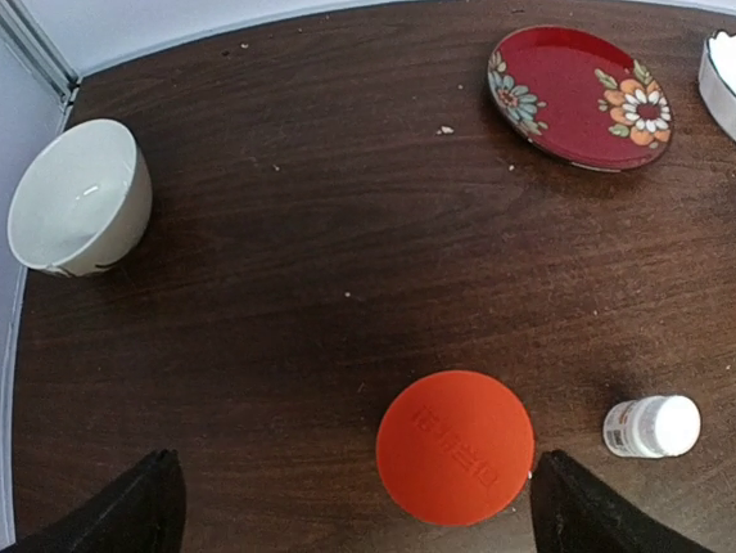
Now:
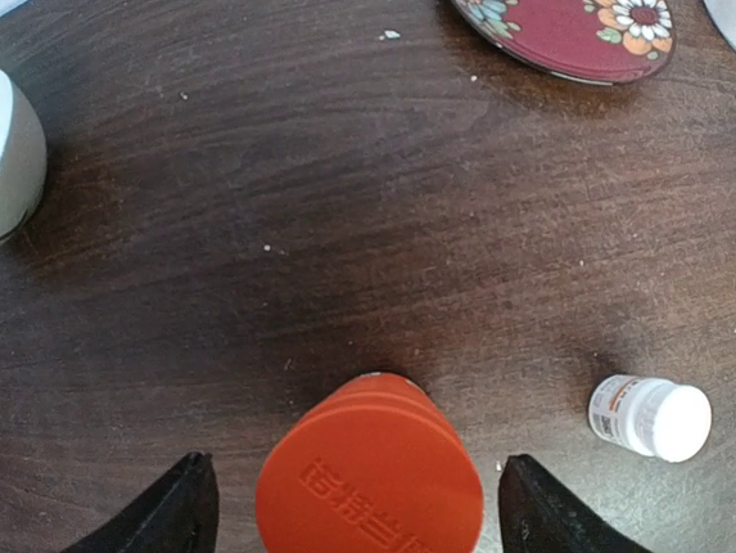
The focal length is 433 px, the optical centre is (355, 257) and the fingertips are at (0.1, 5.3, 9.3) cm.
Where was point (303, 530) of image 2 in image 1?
[411, 460]
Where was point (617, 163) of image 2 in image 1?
[624, 234]
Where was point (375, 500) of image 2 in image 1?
[462, 438]
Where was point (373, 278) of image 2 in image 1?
[432, 321]
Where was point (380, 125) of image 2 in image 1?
[439, 203]
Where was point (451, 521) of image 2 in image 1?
[513, 457]
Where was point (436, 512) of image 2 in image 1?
[502, 447]
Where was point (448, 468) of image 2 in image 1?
[513, 420]
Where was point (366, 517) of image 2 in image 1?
[456, 449]
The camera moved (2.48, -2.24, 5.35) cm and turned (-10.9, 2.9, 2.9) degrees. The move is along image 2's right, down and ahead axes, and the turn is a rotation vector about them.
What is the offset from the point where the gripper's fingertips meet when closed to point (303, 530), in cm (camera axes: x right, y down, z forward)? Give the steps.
Same point in image 1: (411, 460)
Lens distortion: too large to triangulate
Depth ~ 8.2 cm
Right of the camera ~ -1.1 cm
Down from the camera ~ 6.0 cm
From the fingertips = (right, down, depth) - fingertips = (-1.1, 6.0, 8.2) - (0.1, 5.3, 9.3) = (-1.2, 0.7, -1.1) cm
Between the fingers? yes
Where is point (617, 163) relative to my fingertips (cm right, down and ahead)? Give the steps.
Same point in image 1: (624, 234)
Lens distortion: too large to triangulate
Depth ~ 20.4 cm
Right of the camera ~ 14.4 cm
Down from the camera ~ -5.1 cm
From the fingertips = (right, down, depth) - fingertips = (14.4, -5.1, 20.4) - (0.1, 5.3, 9.3) = (14.3, -10.4, 11.1) cm
Between the fingers? no
